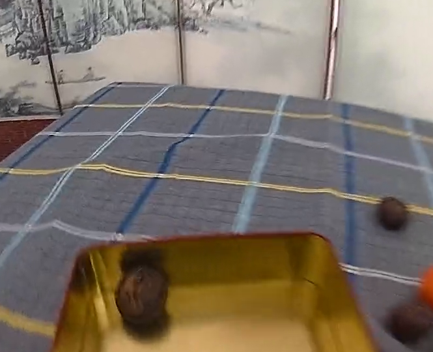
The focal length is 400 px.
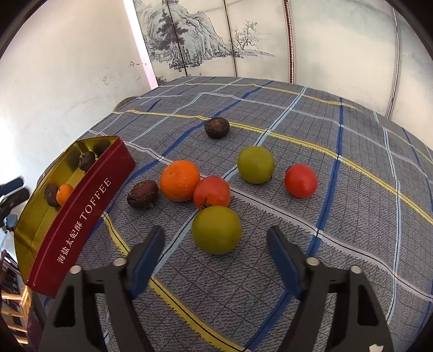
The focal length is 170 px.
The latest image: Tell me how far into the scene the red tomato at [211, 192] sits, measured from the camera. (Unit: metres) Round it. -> 0.14 m
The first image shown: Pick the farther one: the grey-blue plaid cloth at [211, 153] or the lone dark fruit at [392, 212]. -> The grey-blue plaid cloth
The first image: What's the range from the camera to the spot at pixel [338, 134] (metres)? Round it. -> 0.53 m
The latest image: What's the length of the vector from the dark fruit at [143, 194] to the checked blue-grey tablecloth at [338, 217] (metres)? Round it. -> 0.19 m
